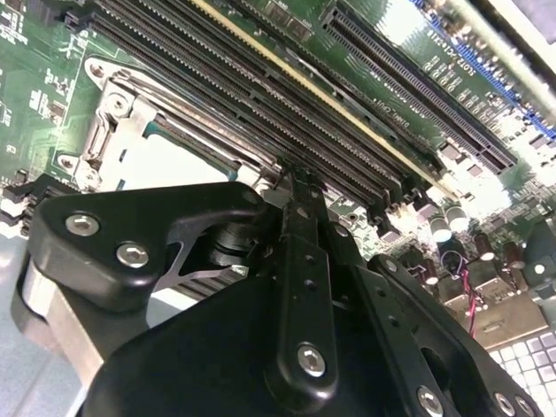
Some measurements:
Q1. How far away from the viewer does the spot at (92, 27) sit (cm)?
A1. 11.8 centimeters.

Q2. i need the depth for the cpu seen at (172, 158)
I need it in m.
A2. 0.149 meters.

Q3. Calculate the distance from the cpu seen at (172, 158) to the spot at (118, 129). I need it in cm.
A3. 2.4 centimeters.

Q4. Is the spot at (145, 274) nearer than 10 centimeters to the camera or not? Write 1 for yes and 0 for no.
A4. 1

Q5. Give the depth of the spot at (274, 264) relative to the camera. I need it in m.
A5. 0.093 meters.

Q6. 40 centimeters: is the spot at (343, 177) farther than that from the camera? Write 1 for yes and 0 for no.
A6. 0

